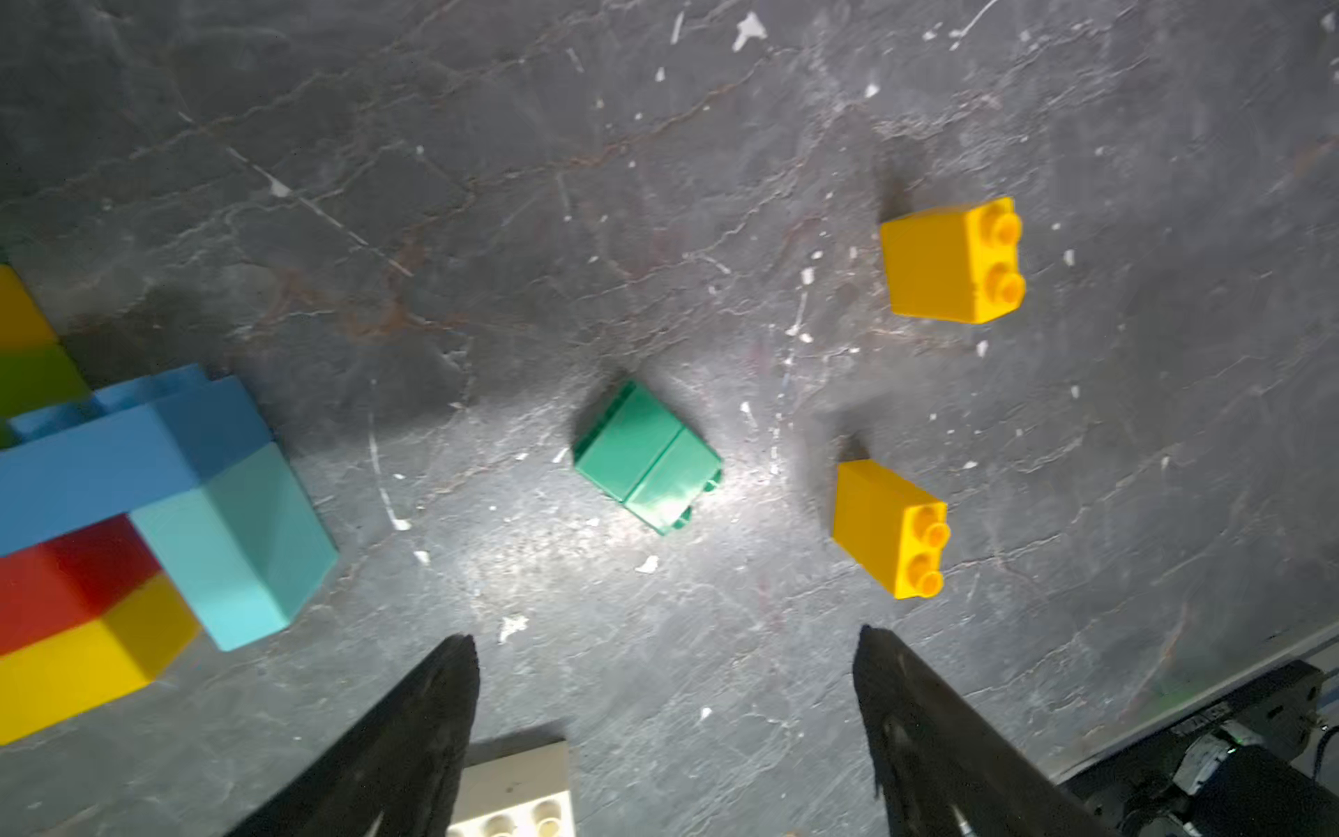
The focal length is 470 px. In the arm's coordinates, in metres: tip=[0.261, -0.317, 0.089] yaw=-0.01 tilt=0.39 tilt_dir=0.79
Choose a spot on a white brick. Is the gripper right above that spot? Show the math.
White brick: at (519, 794)
Where the gripper would land: (611, 512)
Gap right in the picture: about -0.037 m
Gap up in the picture: about -0.089 m
Picture right, in the arm's axes = (cos(yaw), sin(yaw)) = (cos(-0.01), sin(-0.01)) = (1.000, -0.010)
Picture up, in the arm's axes = (-sin(yaw), cos(yaw)) = (0.010, 1.000)
Move = gap right * picture right + gap up * picture up = -0.037 * (1.000, -0.010) + (-0.089) * (0.010, 1.000) = (-0.038, -0.089) m
New position = tip + move = (0.261, -0.317) + (-0.038, -0.089) = (0.223, -0.406) m
Length of the move = sqrt((-0.038)^2 + (-0.089)^2) = 0.097 m
Lined up (within 0.02 m)? 0.097 >= 0.02, so no
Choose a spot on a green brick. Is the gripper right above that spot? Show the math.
Green brick: at (648, 457)
Where the gripper would land: (611, 512)
Gap right in the picture: about 0.010 m
Gap up in the picture: about 0.023 m
Picture right, in the arm's axes = (cos(yaw), sin(yaw)) = (cos(-0.01), sin(-0.01)) = (1.000, -0.010)
Picture up, in the arm's axes = (-sin(yaw), cos(yaw)) = (0.010, 1.000)
Move = gap right * picture right + gap up * picture up = 0.010 * (1.000, -0.010) + 0.023 * (0.010, 1.000) = (0.010, 0.023) m
New position = tip + move = (0.261, -0.317) + (0.010, 0.023) = (0.271, -0.294) m
Length of the move = sqrt(0.010^2 + 0.023^2) = 0.025 m
Lined up (within 0.02 m)? 0.025 >= 0.02, so no
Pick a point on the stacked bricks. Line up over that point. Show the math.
Stacked bricks: at (146, 464)
Where the gripper would land: (611, 512)
Gap right in the picture: about -0.105 m
Gap up in the picture: about 0.036 m
Picture right, in the arm's axes = (cos(yaw), sin(yaw)) = (cos(-0.01), sin(-0.01)) = (1.000, -0.010)
Picture up, in the arm's axes = (-sin(yaw), cos(yaw)) = (0.010, 1.000)
Move = gap right * picture right + gap up * picture up = -0.105 * (1.000, -0.010) + 0.036 * (0.010, 1.000) = (-0.105, 0.037) m
New position = tip + move = (0.261, -0.317) + (-0.105, 0.037) = (0.156, -0.280) m
Length of the move = sqrt((-0.105)^2 + 0.037^2) = 0.111 m
Lined up to begin with (within 0.02 m)? 0.111 >= 0.02, so no
